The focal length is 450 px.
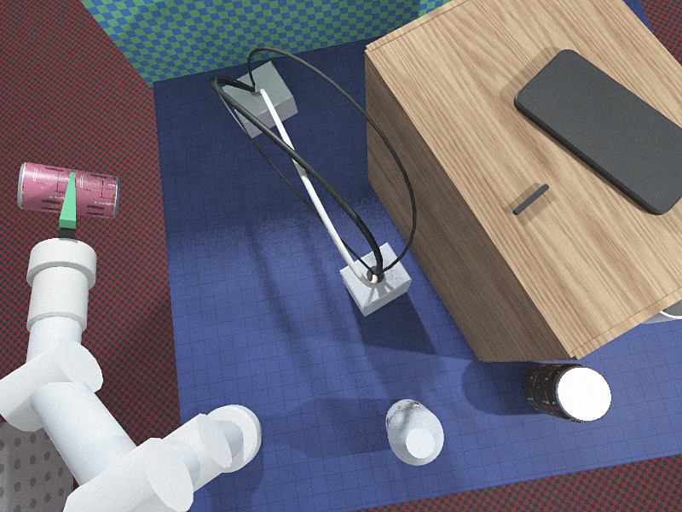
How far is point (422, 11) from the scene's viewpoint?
0.755 metres

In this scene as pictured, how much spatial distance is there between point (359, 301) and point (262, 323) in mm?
182

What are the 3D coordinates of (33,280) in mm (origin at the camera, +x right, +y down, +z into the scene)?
(-369, 29, 536)

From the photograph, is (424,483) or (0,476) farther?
(0,476)

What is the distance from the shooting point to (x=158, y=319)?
1403 mm

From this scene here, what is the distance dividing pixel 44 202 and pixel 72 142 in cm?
114.8

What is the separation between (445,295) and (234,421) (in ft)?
1.134

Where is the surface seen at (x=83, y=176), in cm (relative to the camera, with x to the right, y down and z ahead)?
(-36.9, -11.5, 64.2)

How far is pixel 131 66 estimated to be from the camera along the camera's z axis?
163.4 centimetres

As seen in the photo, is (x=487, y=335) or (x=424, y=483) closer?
(x=487, y=335)

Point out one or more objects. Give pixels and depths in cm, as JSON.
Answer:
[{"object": "jar", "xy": [567, 392], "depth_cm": 52.1}, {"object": "bottle", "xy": [413, 433], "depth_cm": 47.7}, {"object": "can", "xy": [53, 186], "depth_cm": 61.6}]

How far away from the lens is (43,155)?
5.158 ft

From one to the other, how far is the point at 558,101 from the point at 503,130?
5.3cm

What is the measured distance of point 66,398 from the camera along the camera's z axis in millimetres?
428

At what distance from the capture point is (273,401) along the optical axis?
65.9 centimetres

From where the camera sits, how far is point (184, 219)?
737 millimetres

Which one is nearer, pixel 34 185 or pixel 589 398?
pixel 589 398

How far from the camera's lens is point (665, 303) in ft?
1.160
